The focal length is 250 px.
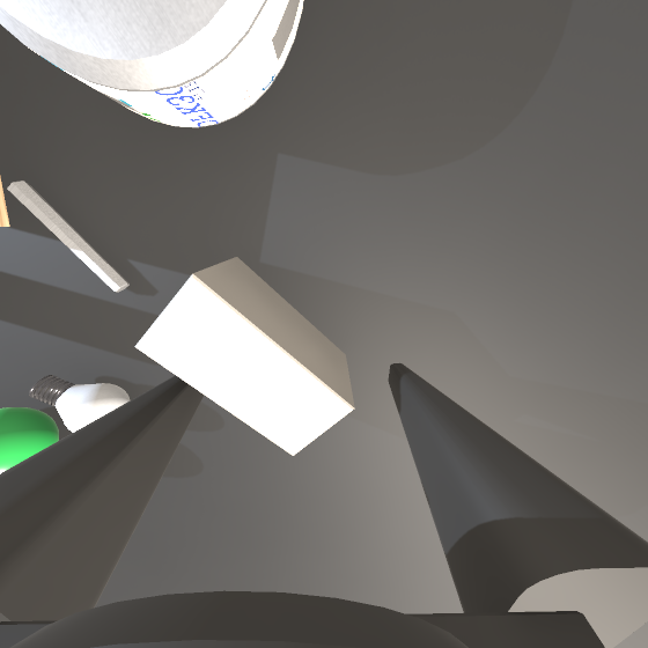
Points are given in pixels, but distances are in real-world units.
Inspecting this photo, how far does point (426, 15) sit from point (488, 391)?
160mm

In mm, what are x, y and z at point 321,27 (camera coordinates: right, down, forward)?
(-1, -98, 82)

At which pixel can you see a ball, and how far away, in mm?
(24, 434), 121 mm

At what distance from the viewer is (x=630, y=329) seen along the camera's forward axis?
0.405 feet

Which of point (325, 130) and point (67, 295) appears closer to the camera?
point (325, 130)

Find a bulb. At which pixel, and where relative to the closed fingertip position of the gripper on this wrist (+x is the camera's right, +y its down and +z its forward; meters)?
(79, 399), offset (-0.102, 0.012, -0.001)

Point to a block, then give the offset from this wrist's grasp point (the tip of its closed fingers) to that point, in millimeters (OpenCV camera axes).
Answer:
(252, 355), offset (-12, -13, -35)

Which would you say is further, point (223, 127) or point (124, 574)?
point (124, 574)

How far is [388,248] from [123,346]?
5.46 inches

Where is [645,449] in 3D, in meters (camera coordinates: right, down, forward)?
(0.199, 0.078, 0.154)

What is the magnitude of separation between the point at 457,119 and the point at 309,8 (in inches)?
2.41

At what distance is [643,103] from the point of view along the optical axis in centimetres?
9.0

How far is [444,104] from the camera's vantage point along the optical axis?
9.0 cm

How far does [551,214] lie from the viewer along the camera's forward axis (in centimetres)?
10.4

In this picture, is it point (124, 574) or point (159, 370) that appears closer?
point (159, 370)

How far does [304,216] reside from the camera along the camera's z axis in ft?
0.340

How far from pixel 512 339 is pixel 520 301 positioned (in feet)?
0.066

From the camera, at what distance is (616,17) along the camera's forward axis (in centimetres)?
8.2

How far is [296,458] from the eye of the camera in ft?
0.512

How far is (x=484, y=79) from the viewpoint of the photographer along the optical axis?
8.7 centimetres
